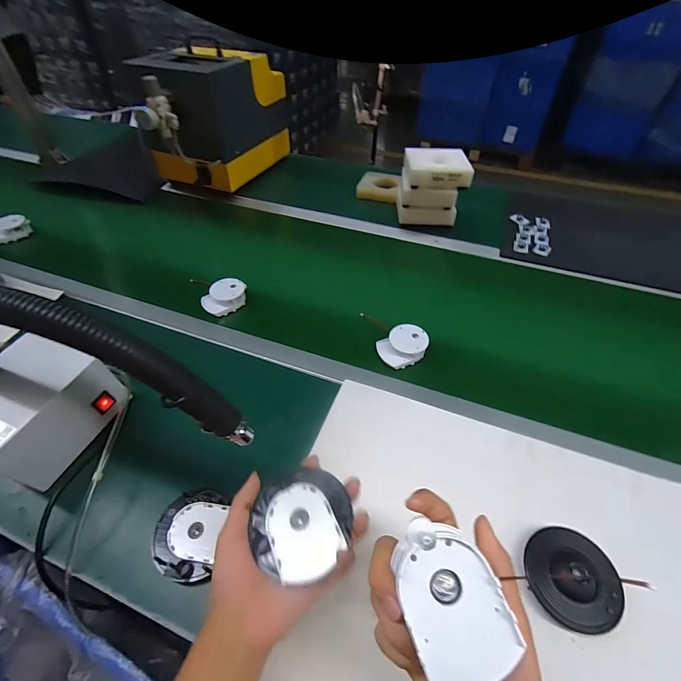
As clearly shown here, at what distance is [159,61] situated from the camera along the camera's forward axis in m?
0.821

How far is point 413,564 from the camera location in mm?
224

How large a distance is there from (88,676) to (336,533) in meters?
0.458

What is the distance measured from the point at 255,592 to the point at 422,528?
0.539 feet

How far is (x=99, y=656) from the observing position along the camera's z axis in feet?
1.573

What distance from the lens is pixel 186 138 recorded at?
0.880m

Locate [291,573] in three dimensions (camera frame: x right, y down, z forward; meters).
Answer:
(-0.041, 0.196, 0.305)

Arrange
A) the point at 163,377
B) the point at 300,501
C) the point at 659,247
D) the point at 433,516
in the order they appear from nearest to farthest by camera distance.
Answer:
the point at 433,516 → the point at 163,377 → the point at 300,501 → the point at 659,247

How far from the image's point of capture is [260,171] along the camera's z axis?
1.064 meters

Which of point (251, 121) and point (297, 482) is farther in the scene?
point (251, 121)

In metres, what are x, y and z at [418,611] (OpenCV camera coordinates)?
(0.047, 0.161, 0.216)

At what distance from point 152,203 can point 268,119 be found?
0.420m

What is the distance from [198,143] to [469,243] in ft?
2.295

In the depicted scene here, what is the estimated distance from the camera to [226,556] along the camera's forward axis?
316 millimetres

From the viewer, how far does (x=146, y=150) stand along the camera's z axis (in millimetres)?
963

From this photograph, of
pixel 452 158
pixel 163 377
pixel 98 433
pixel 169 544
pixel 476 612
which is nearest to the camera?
pixel 476 612

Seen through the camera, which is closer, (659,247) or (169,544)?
(169,544)

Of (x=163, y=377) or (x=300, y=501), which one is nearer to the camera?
(x=163, y=377)

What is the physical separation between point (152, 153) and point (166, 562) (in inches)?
38.71

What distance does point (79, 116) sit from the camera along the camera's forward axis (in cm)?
185.3

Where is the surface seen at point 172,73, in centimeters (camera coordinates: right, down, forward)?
(-37.5, -59.5, 80.5)

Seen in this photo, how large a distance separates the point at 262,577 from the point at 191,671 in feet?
0.260

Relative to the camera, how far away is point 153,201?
3.529 feet
